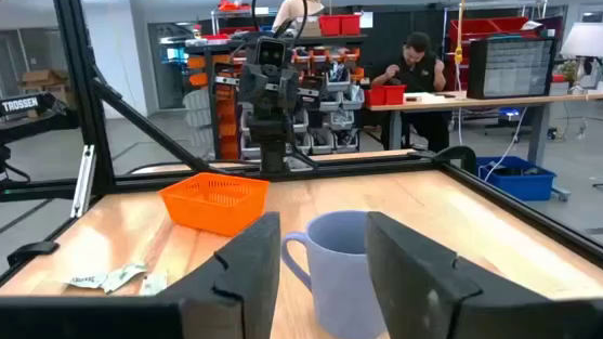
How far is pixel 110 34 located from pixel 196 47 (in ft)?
10.031

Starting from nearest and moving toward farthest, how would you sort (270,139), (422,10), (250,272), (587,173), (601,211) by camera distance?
1. (250,272)
2. (270,139)
3. (601,211)
4. (587,173)
5. (422,10)

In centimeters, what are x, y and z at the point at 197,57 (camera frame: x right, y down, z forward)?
(-78.5, -84.0, 260.1)

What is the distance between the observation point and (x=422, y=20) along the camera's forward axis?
14.833 feet

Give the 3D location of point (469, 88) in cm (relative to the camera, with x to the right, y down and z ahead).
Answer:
(116.2, -56.4, 246.8)

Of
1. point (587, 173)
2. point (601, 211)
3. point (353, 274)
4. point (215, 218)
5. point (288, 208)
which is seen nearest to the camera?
point (353, 274)

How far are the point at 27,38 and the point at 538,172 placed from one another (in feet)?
20.207

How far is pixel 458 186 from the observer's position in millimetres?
686

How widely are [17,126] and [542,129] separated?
10.407ft

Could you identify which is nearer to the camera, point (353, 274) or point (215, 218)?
point (353, 274)

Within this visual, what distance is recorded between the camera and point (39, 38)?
4.665 m

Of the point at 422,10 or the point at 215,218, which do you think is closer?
the point at 215,218

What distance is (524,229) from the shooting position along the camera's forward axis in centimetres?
51.7

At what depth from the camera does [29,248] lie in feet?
1.601

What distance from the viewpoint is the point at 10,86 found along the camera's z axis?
4723mm

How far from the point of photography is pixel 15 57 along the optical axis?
4666 mm

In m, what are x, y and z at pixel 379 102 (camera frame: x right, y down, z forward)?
(0.505, -0.437, 2.305)

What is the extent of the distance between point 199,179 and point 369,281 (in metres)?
0.411

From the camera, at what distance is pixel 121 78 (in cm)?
486.2

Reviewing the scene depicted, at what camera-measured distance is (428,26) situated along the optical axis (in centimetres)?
453.3

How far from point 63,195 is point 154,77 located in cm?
475.4

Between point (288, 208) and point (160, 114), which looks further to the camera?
point (160, 114)

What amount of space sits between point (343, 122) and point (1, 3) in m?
5.216
